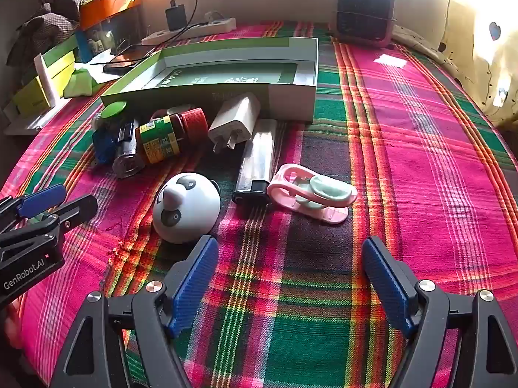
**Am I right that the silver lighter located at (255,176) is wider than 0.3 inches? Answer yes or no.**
Yes

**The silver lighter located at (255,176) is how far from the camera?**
About 5.6 inches

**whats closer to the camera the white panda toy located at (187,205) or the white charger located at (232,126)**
The white panda toy

